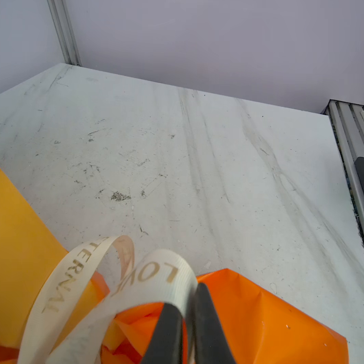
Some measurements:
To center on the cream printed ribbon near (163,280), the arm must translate left.
